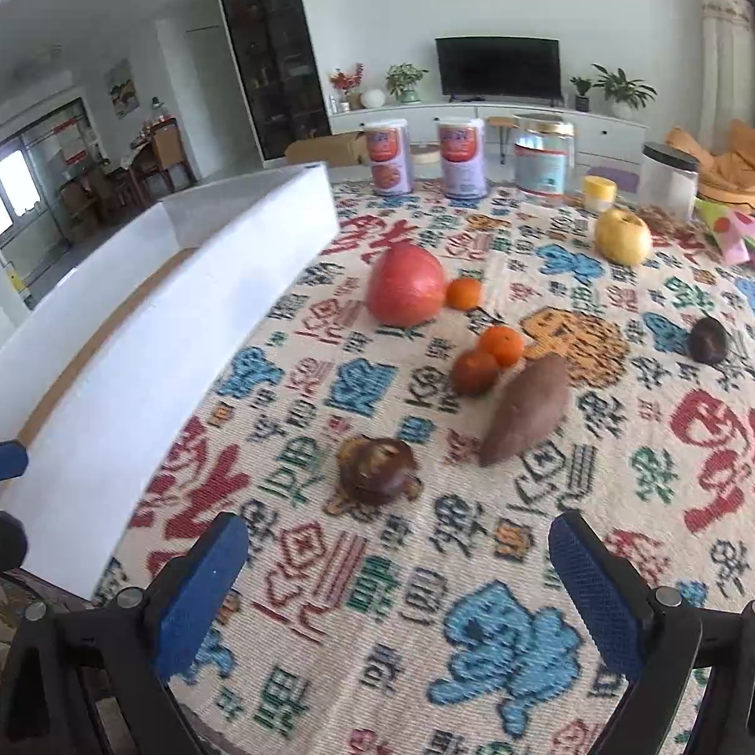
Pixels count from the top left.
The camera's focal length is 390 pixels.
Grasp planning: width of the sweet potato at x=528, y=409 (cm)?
3.9 centimetres
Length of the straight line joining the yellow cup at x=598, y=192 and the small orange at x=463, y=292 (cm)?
30.0 centimetres
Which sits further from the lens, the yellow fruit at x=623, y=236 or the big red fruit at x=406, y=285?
the yellow fruit
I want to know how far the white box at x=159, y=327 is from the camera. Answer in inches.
9.1 inches
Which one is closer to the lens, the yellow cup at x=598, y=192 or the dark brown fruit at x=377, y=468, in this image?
the dark brown fruit
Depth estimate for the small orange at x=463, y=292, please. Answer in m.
0.300 metres
